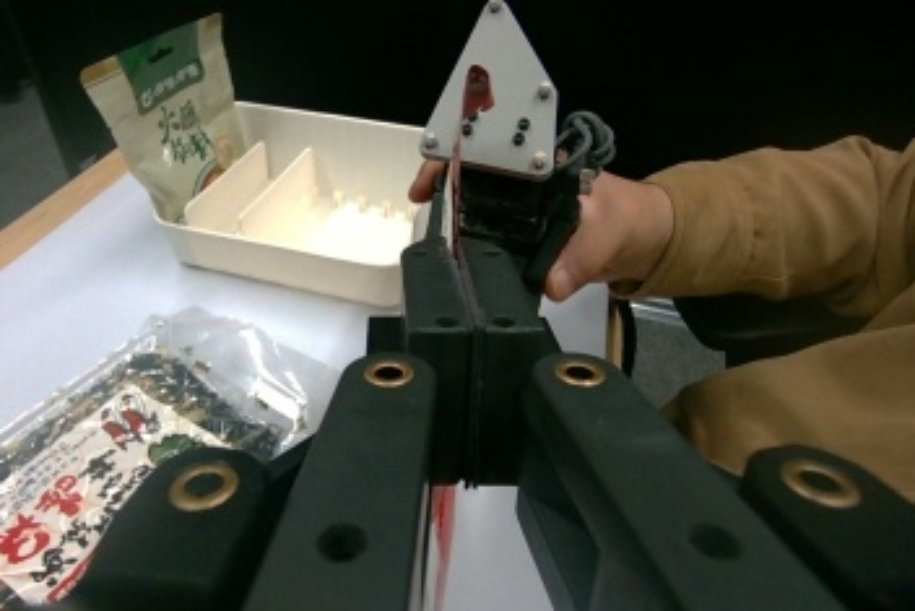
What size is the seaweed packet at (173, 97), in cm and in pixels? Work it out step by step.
True size ≈ 12.0 cm
Edges: (147, 39), (211, 181)
Size in pixels = √((211 − 147)² + (181 − 39)²) = 156 px
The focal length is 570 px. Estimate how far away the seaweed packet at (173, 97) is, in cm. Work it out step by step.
Distance = focal length × true size / size in pixels = 570 × 12.0 / 156 = 43.8 cm
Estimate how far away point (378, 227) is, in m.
0.533
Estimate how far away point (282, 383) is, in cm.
37.6
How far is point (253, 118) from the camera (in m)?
0.520
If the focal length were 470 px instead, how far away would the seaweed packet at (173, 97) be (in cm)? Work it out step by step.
Distance = focal length × true size / size in pixels = 470 × 12.0 / 156 = 36.2 cm
